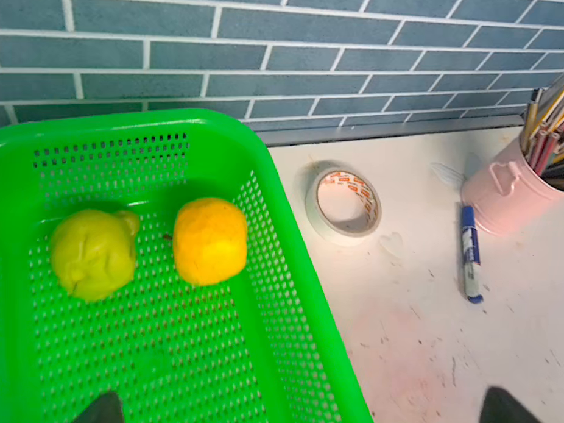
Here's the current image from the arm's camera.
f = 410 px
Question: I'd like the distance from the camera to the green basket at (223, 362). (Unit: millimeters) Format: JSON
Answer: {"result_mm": 380}

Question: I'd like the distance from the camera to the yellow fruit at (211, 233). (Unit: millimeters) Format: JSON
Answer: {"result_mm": 360}

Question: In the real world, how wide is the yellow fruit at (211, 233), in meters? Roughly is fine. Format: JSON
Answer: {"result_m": 0.06}

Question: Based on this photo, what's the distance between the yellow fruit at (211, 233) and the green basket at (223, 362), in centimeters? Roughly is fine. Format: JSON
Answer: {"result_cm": 12}

